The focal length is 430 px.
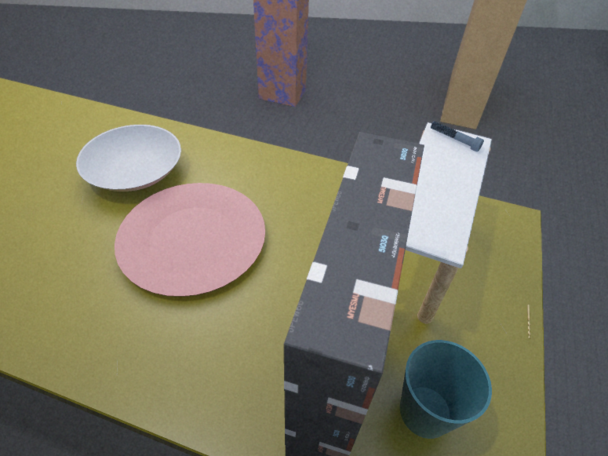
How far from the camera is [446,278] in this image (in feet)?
1.675

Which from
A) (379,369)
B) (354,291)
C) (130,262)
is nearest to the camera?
(379,369)

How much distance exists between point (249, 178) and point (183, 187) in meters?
0.117

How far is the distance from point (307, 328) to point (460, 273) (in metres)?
0.466

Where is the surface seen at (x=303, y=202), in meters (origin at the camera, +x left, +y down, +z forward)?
(0.001, -0.044, 0.739)

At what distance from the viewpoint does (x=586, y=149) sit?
2.290m

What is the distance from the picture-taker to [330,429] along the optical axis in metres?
0.321

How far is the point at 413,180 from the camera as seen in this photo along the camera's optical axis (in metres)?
0.330

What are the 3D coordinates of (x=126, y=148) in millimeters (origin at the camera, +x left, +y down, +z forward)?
(329, -147, 803)

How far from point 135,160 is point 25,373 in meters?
0.400

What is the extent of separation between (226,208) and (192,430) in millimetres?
343

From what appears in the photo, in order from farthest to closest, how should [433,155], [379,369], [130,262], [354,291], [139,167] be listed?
[139,167]
[130,262]
[433,155]
[354,291]
[379,369]

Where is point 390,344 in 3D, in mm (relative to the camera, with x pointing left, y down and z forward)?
(-114, 153, 570)

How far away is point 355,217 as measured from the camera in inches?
11.95

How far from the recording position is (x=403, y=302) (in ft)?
2.012

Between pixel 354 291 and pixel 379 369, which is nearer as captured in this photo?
pixel 379 369

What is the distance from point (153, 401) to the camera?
513 millimetres

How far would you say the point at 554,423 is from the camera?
1.359 metres

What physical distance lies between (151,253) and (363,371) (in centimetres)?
49.4

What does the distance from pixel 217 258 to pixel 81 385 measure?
0.238 meters

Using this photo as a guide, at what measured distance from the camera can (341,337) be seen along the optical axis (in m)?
0.242

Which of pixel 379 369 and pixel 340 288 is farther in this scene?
pixel 340 288

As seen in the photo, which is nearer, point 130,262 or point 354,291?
point 354,291
